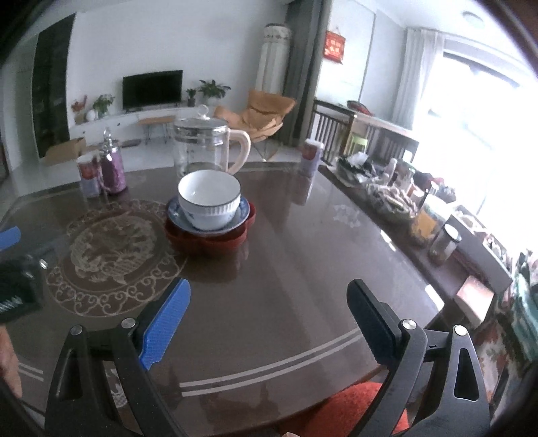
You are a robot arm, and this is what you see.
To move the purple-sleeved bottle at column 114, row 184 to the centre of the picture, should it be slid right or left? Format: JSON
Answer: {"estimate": "right"}
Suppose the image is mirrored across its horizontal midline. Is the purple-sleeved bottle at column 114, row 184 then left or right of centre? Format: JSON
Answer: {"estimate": "left"}
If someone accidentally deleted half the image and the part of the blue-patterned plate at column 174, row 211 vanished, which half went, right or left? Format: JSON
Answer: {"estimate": "left"}
